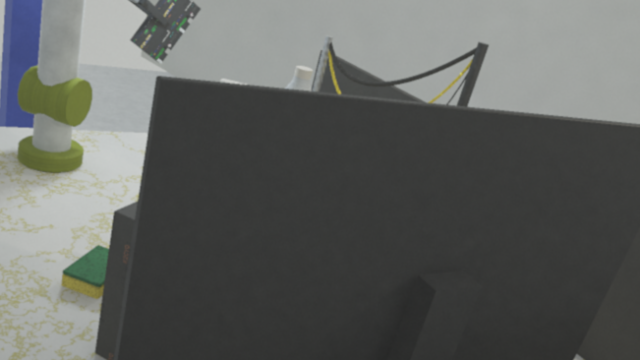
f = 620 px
Say the depth of the box at <168, 33>. Use mm. Use a full sentence.
The depth at the box at <168, 33> is 1543 millimetres.
Note to self: check how much farther the spot at pixel <30, 117> is from the camera than the sponge at <87, 272>. Use mm. Use a full sentence.
Relative to the sponge at <87, 272>, the spot at pixel <30, 117> is further back by 1155 millimetres.
does the camera sit more than 400 millimetres from the spot at pixel <606, 315>
yes
What's the camera depth reading for the spot at pixel <115, 295>, in mm? Use a full sentence.
The distance between the lens and the spot at pixel <115, 295> is 715 millimetres.
What is the depth separation between the spot at pixel <151, 214> and the spot at pixel <51, 148>, the farther of the two, in mm? Use a full sentence.
Seen from the camera, the spot at pixel <51, 148> lies further off than the spot at pixel <151, 214> by about 784 millimetres.
